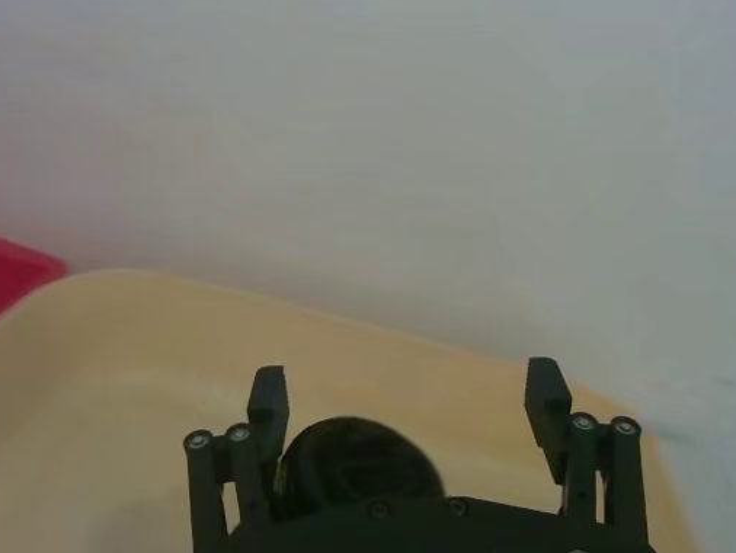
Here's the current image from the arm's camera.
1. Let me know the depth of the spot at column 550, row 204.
34.2 cm or so.
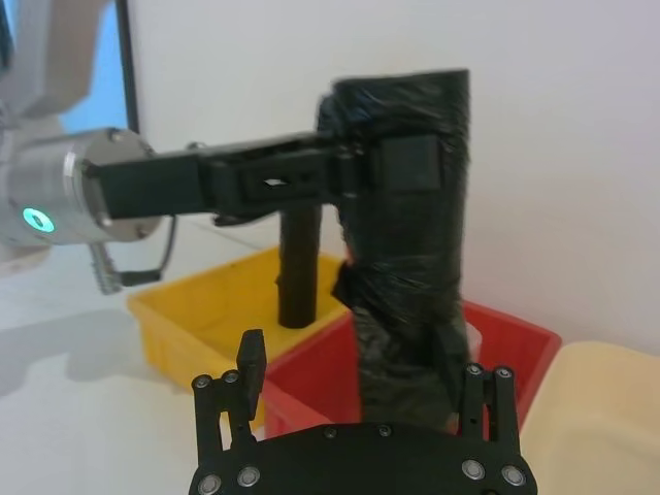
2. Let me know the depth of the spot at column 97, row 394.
38.6 cm or so.
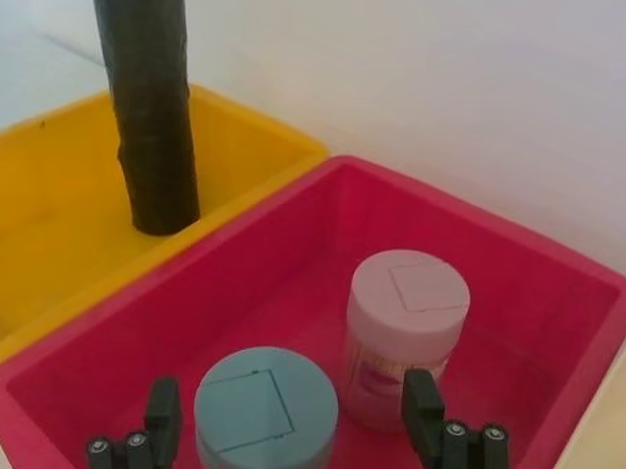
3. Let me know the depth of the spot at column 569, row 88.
28.9 cm or so.
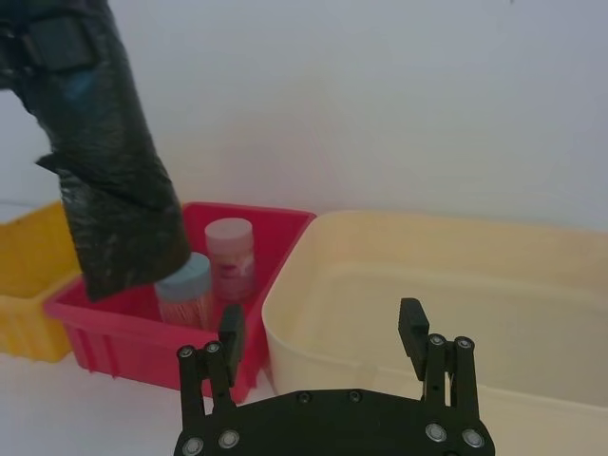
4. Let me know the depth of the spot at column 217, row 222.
39.6 cm or so.
